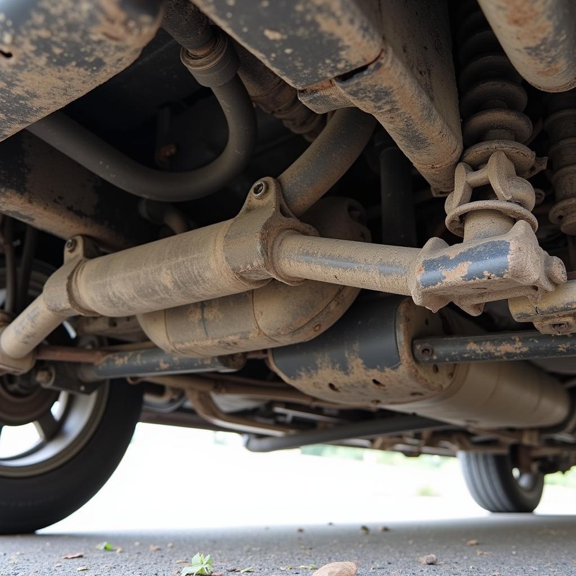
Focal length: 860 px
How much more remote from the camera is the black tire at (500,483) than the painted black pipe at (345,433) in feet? Close to 2.6 feet.
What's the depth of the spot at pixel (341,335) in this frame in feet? Approximately 4.8 feet.
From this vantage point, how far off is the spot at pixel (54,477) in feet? The depth is 5.7 feet.
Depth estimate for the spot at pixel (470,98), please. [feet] It's 4.0 feet away.
